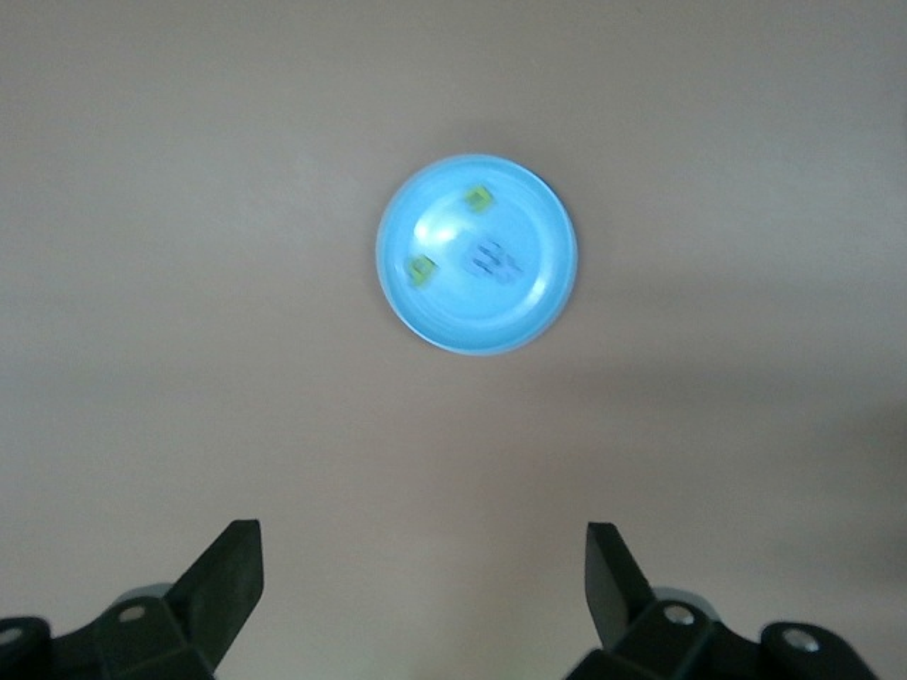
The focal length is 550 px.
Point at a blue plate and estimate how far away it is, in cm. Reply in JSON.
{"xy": [476, 241], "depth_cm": 57.3}
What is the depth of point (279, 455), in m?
0.634
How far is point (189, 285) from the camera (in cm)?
60.2
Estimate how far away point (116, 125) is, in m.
0.573
